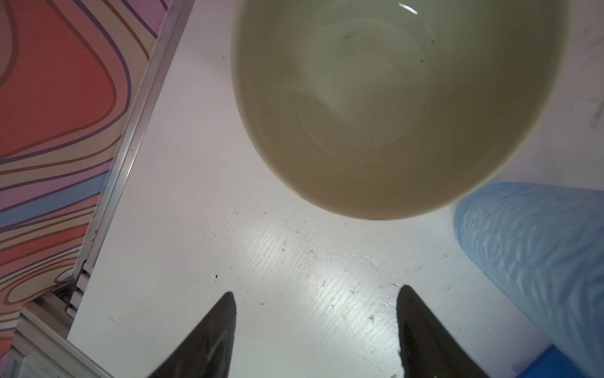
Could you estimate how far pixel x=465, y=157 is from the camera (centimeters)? The camera is 12.2 centimeters from pixel x=465, y=157.
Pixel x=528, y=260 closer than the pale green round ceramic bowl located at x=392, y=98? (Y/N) Y
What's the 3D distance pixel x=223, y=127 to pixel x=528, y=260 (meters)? The distance is about 0.221 meters.
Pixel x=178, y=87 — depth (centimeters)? It's about 19.5 centimeters away.
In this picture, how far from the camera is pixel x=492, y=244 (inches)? It's roughly 5.2 inches from the lens.
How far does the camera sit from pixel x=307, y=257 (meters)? I'd estimate 0.200 meters.
